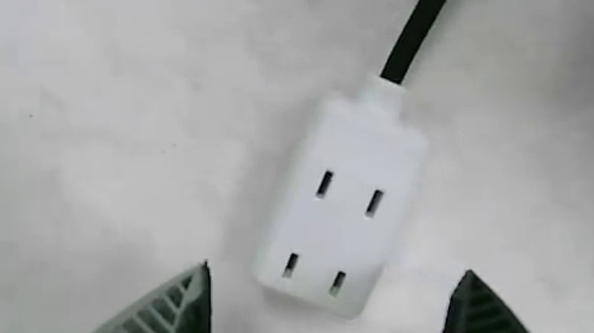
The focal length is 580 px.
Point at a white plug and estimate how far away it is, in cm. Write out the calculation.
Position in the image: (350, 185)
Edges: (305, 300), (389, 82)
Size in the image = sqrt((389 - 305)**2 + (300 - 82)**2) = 234 px
Physical size ~ 6.2 cm
Depth = focal length * physical size / size in the image = 580 * 6.2 / 234 = 15.4 cm
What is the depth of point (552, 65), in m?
0.141
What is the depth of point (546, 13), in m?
0.139
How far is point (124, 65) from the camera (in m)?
0.159
